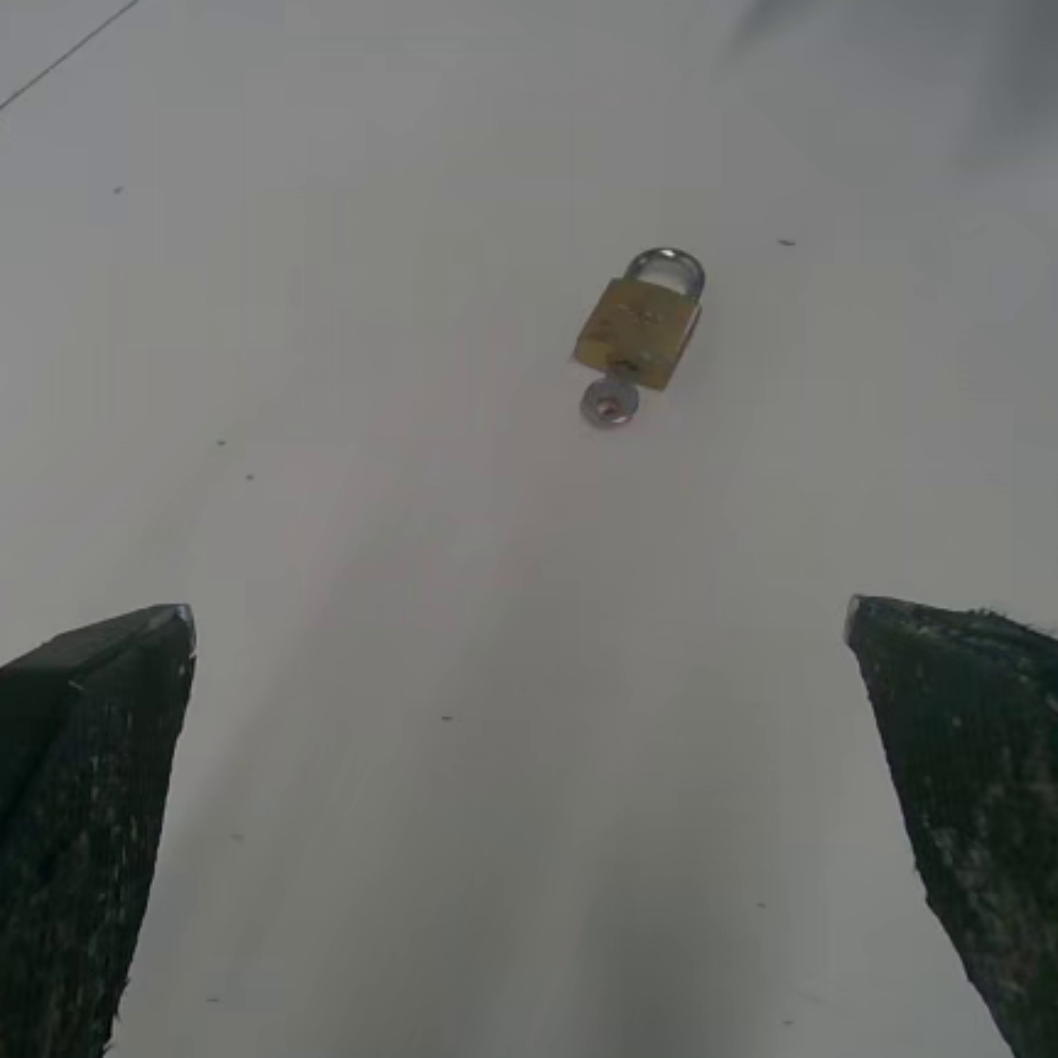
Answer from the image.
1. How wide is the brass padlock, so I know how far to open the claw? Tell me briefly.
To fit around the brass padlock, the fingers should spread 2.3 centimetres.
2. Give me the range from the camera to the brass padlock. Tell me briefly.
In this image, the depth of the brass padlock is roughly 23.2 centimetres.
